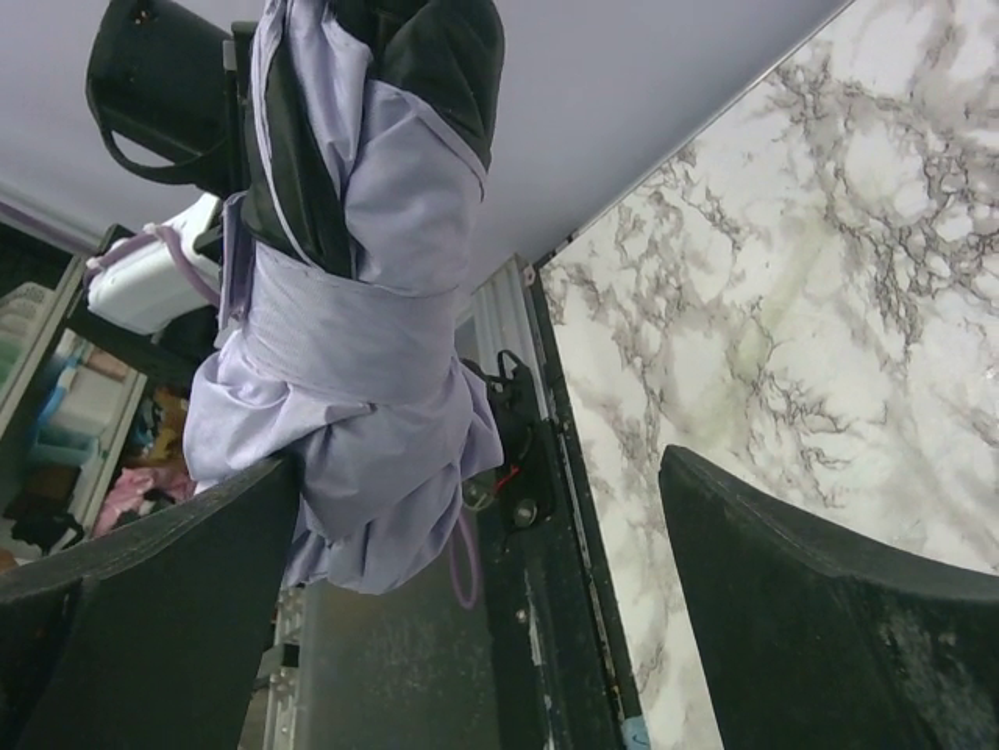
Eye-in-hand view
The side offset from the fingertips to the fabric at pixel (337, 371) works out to 1.2 inches to the left.
